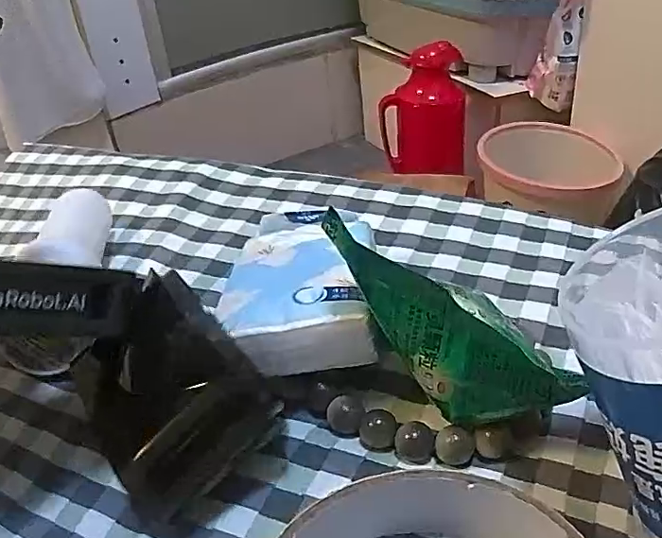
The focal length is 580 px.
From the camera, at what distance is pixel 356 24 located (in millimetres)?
1316

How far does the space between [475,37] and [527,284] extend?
86.3cm

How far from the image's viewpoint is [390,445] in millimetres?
168

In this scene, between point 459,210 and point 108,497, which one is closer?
point 108,497

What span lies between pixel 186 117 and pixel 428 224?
1111 millimetres

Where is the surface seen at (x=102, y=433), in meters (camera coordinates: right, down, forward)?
(-0.067, 0.044, 0.155)

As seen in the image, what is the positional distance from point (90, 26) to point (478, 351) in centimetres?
115.0

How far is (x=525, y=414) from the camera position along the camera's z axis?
0.545 ft

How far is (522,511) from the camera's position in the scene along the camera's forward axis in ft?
0.404

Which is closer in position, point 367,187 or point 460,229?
point 460,229

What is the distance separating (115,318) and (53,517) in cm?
6.6

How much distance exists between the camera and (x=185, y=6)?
1.130 meters

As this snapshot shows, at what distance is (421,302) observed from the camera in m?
0.149

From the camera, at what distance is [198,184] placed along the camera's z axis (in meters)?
0.299

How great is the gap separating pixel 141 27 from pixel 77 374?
1114mm

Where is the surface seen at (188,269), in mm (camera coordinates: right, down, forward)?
(-61, -1, 249)

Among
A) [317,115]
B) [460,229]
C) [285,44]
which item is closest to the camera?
[460,229]

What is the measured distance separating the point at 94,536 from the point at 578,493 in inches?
5.69

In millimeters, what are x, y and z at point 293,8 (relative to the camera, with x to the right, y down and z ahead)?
(-90, -597, 1237)

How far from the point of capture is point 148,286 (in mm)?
174

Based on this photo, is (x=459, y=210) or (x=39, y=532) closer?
(x=39, y=532)

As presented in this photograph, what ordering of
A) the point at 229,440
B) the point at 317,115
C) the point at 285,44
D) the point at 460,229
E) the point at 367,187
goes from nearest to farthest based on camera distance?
1. the point at 229,440
2. the point at 460,229
3. the point at 367,187
4. the point at 285,44
5. the point at 317,115

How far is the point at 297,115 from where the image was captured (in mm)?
1374
